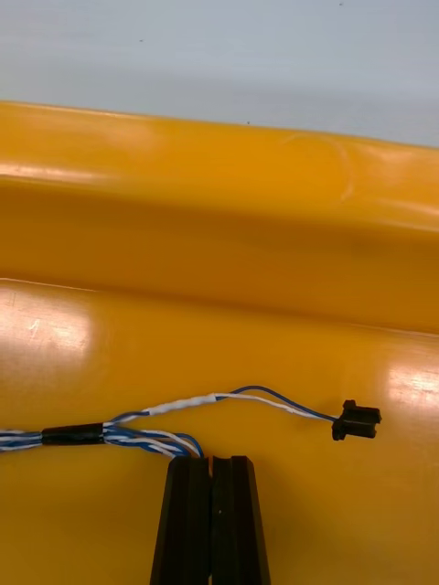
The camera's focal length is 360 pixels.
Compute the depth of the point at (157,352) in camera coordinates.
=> 4.5 in.
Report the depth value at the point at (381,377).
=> 4.4 in.
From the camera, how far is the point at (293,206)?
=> 2.2 in.
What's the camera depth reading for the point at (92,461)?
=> 4.3 in.
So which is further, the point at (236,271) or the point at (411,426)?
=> The point at (411,426).
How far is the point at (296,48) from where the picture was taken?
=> 5.5 in.
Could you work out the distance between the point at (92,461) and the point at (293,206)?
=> 3.8 in.
